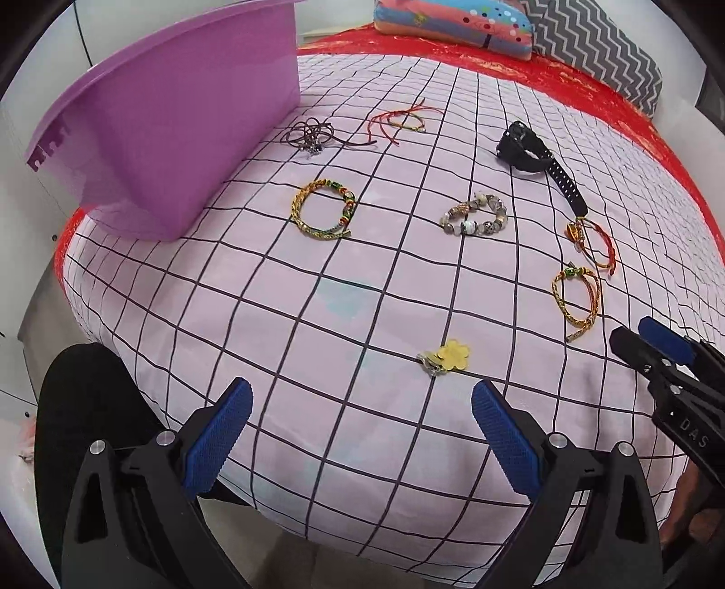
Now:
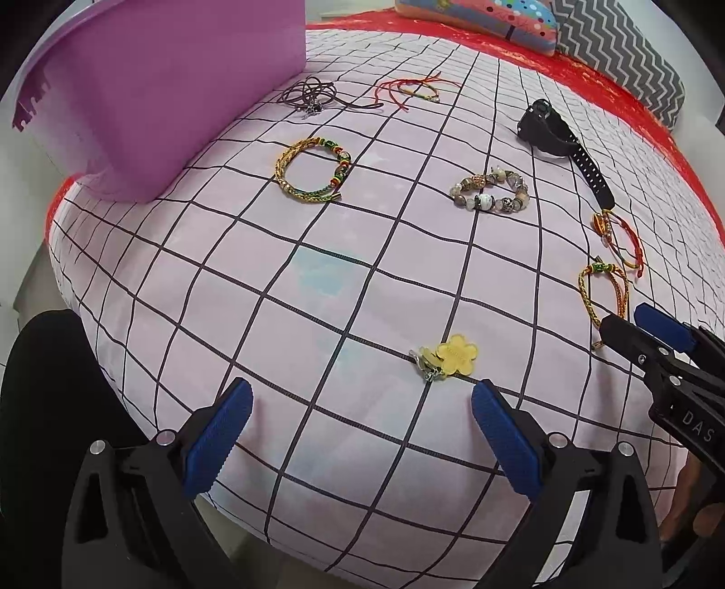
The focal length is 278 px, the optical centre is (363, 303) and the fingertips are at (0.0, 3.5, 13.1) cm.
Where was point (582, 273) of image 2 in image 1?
[555, 279]
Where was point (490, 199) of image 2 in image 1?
[473, 225]
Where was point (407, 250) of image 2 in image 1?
[408, 276]
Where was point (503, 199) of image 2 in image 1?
[485, 223]
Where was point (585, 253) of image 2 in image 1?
[559, 261]
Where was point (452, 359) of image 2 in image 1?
[450, 358]
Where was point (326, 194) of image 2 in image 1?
[338, 231]
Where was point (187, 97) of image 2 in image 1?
[201, 144]
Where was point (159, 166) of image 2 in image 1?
[182, 208]
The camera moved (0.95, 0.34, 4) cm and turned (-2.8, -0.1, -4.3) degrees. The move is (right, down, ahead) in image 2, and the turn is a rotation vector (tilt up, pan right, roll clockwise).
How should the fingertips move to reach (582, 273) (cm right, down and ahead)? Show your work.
Same point in image 1: (555, 279)
Lens distortion: too large to triangulate
Estimated depth ~ 14.7 cm
Right of the camera ~ 15.1 cm
Down from the camera ~ -2.1 cm
Offset = (right, down, depth) - fingertips = (15.1, -2.1, 14.7) - (0.0, 3.5, 13.1) = (15.1, -5.6, 1.6) cm
Would the fingertips close on that exact spot? no
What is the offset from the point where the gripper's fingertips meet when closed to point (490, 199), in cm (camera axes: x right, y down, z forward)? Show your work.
Same point in image 1: (473, 225)
Lens distortion: too large to triangulate
Estimated depth ~ 16.6 cm
Right of the camera ~ 8.7 cm
Down from the camera ~ -7.1 cm
Offset = (right, down, depth) - fingertips = (8.7, -7.1, 16.6) - (0.0, 3.5, 13.1) = (8.7, -10.6, 3.5) cm
Would the fingertips close on that exact spot? no
